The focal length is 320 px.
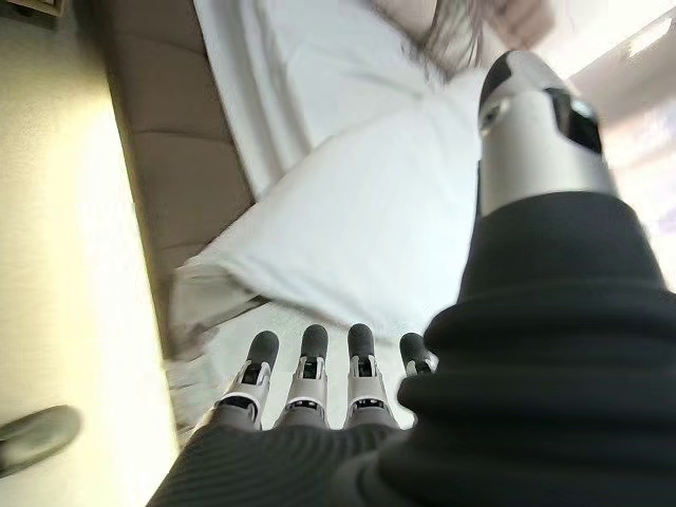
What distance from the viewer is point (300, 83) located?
57.0cm

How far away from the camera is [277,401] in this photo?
39.4 cm

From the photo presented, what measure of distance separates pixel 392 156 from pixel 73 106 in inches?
26.27

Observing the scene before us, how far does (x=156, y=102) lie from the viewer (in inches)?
22.64

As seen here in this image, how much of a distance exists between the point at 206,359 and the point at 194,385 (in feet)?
0.111

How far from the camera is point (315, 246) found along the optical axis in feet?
1.296

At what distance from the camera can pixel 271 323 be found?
42.0cm

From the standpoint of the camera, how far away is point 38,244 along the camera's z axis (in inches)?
21.98

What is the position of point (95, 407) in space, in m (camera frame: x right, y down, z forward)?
(-0.388, 0.241, 0.526)

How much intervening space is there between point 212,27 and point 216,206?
42.5 centimetres

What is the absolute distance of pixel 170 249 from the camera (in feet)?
1.597

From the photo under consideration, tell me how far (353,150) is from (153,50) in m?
0.448

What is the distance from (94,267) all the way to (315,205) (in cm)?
45.6

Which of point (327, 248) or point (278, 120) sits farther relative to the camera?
point (278, 120)

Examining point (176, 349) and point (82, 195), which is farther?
point (82, 195)

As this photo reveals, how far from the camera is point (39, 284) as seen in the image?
54.0 cm

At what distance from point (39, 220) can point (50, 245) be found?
5.0 centimetres

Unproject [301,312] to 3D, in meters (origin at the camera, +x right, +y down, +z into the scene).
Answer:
(-0.047, 0.070, 0.419)

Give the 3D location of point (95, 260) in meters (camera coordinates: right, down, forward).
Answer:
(-0.442, 0.006, 0.600)

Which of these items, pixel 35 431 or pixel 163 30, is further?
pixel 163 30

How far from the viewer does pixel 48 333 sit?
1.718ft
